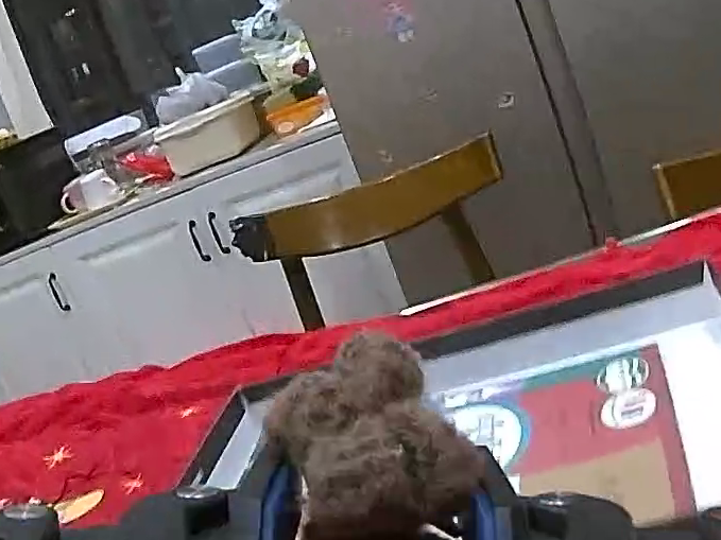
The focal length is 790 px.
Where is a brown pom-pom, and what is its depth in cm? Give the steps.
Position in the image: (376, 367)
Edge pixels: (341, 380), (417, 358)
Size in pixels = sqrt((417 - 341)**2 + (380 - 358)**2) = 79 px
Physical size ~ 1.4 cm
Depth = focal length * physical size / size in pixels = 790 * 1.4 / 79 = 14.0 cm
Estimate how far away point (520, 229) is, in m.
1.571
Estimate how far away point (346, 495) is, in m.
0.116
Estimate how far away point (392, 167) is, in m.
1.551
